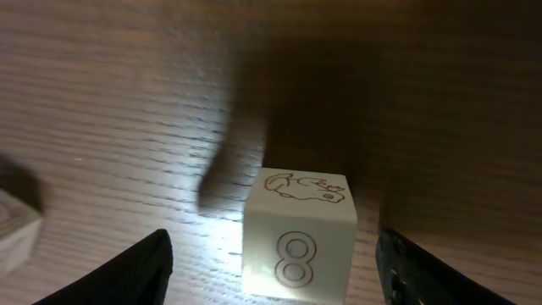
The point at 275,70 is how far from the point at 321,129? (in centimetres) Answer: Roughly 2.5 centimetres.
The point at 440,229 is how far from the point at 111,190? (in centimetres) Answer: Roughly 12.9 centimetres.
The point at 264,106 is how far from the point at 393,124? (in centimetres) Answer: Roughly 4.3 centimetres.
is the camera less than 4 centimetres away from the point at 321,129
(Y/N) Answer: N
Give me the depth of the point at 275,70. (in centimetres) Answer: That's 9.0 centimetres.
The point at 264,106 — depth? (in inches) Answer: 3.7 inches, roughly.
